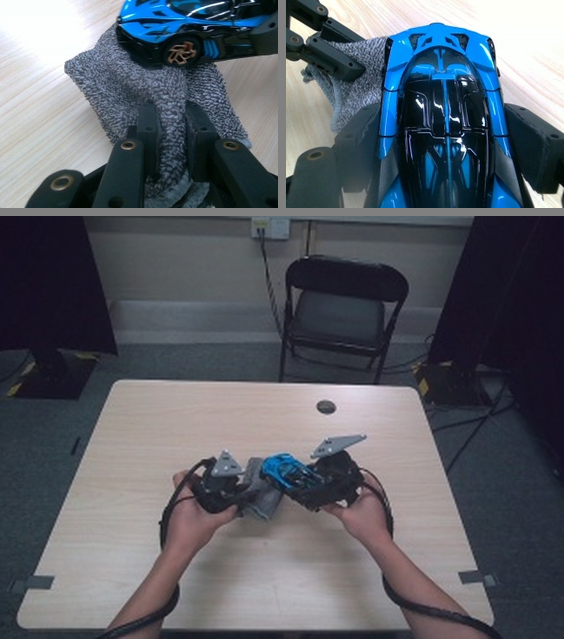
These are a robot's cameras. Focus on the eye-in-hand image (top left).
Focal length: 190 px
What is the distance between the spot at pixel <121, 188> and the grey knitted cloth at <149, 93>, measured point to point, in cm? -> About 5.3 centimetres
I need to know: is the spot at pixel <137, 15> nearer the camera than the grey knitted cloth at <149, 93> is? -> No
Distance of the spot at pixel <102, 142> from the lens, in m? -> About 0.176 metres
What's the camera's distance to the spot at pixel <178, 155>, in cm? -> About 8.0 centimetres
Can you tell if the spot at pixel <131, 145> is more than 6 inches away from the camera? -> No
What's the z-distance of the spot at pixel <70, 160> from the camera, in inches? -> About 6.6 inches
